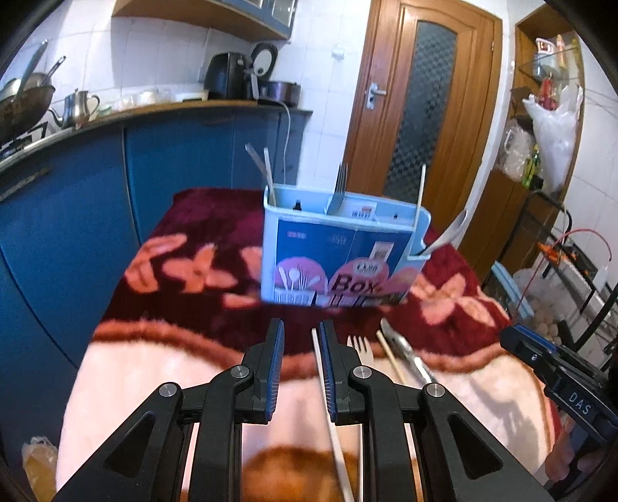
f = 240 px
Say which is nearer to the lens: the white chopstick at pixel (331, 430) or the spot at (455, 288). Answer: the white chopstick at pixel (331, 430)
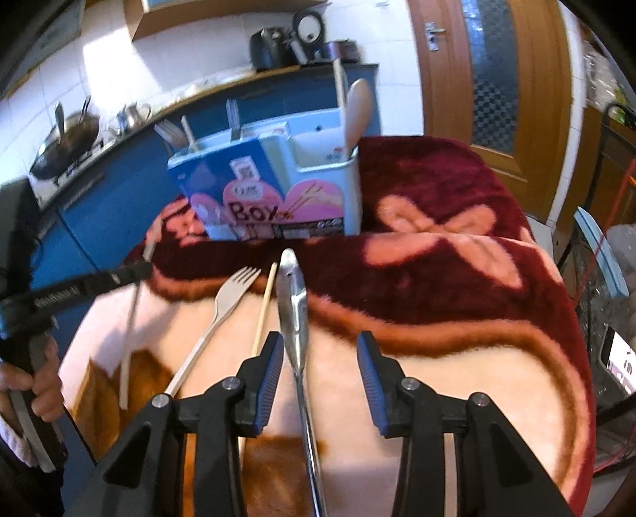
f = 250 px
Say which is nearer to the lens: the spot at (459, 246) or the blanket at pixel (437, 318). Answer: the blanket at pixel (437, 318)
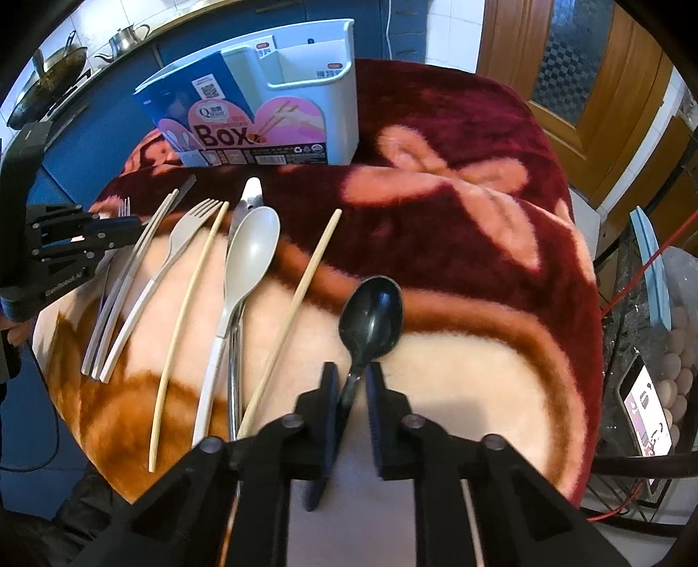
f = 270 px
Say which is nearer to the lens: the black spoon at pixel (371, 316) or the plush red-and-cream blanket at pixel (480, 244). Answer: the black spoon
